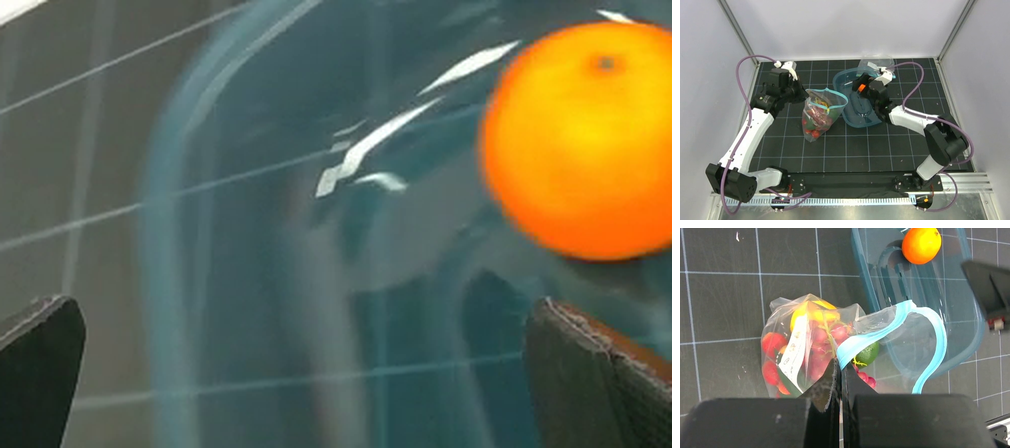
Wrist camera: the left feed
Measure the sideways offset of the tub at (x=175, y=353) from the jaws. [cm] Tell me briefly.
4.8 centimeters to the left.
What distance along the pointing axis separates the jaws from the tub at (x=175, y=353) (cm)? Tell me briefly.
Something like 6.7 centimeters.
